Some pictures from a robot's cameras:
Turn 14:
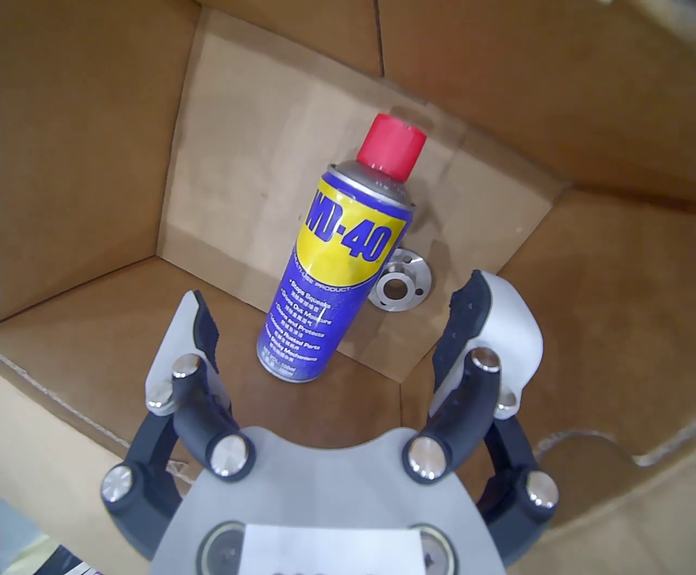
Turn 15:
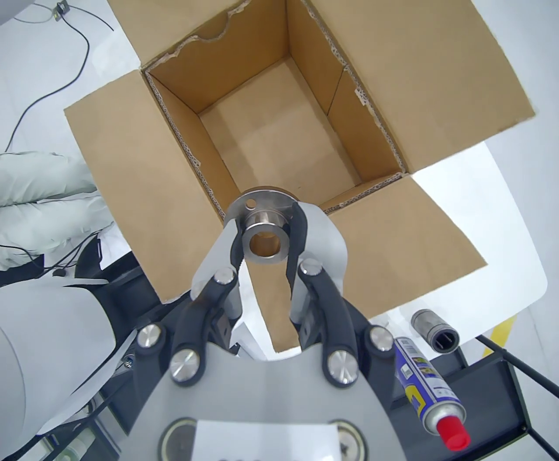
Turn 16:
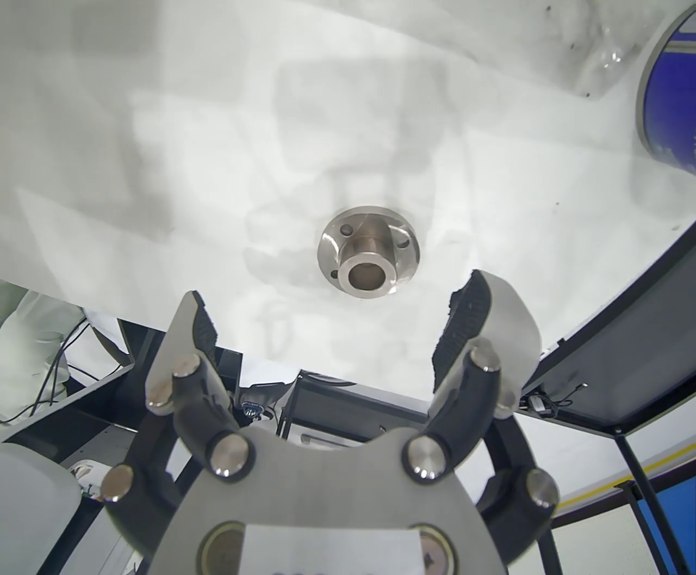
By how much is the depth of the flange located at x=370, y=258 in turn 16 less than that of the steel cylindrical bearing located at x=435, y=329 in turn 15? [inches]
8.5 inches
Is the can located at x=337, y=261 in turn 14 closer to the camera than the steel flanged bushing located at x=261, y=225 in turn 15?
No
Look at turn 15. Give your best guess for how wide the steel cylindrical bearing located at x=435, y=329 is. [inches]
Around 1.9 inches
